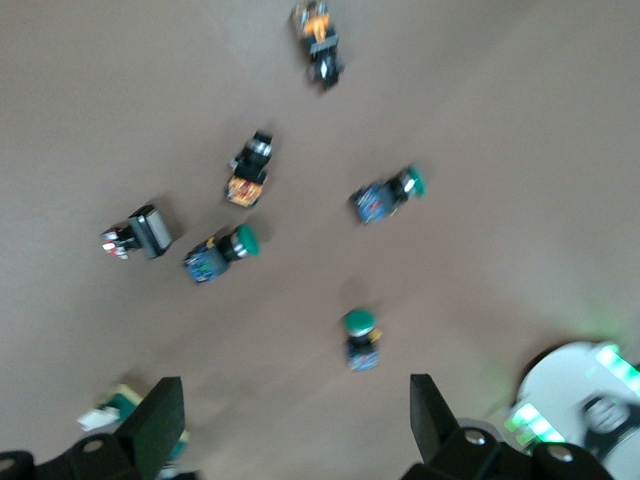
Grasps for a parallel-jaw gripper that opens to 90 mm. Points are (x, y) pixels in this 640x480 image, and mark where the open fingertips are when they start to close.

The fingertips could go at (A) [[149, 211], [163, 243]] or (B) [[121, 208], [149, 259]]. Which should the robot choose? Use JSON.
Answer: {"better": "B", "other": "too_narrow"}

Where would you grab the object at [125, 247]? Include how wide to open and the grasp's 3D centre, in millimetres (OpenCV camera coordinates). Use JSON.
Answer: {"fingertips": [[120, 205], [146, 255]], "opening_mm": 61, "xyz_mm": [-203, -11, 415]}

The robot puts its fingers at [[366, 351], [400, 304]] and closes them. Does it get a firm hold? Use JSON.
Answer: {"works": false, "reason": "finger_hits_object"}

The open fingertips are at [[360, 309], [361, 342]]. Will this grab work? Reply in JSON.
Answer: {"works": false, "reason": "finger_hits_object"}

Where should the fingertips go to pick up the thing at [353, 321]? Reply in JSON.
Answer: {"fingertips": [[344, 363], [377, 316]]}

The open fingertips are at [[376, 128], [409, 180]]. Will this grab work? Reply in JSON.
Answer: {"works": false, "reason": "finger_hits_object"}

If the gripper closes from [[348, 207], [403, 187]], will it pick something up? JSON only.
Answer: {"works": false, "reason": "finger_hits_object"}

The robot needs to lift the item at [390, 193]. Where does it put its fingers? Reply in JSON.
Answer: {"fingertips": [[374, 163], [407, 211]]}

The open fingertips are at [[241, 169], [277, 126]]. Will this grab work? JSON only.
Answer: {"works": false, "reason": "finger_hits_object"}

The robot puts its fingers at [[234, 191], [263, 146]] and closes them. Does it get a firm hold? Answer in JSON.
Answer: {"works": false, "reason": "too_narrow"}

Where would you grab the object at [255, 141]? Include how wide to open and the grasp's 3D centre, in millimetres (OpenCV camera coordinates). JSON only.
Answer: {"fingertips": [[222, 161], [275, 176]], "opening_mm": 58, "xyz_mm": [-79, -78, 415]}

